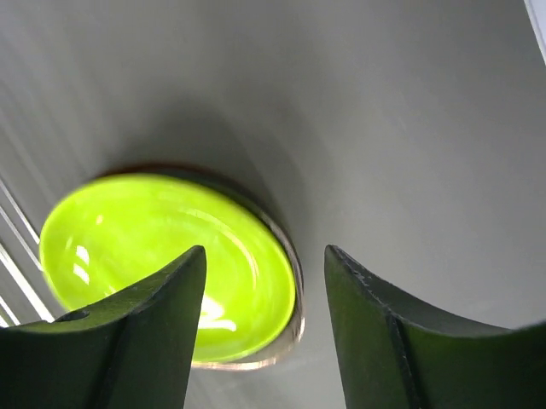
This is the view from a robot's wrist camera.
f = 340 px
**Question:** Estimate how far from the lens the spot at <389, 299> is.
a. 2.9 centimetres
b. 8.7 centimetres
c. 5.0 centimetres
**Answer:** b

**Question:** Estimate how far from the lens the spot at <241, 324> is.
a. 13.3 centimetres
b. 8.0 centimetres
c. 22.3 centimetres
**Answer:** c

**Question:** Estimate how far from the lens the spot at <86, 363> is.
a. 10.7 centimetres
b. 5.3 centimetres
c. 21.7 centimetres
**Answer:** b

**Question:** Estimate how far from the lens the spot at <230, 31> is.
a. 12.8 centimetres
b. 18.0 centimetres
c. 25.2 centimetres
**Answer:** b

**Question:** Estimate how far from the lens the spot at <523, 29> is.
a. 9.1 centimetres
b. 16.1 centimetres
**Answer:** b

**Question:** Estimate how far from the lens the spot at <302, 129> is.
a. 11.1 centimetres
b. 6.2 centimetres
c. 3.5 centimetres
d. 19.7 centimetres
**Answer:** d

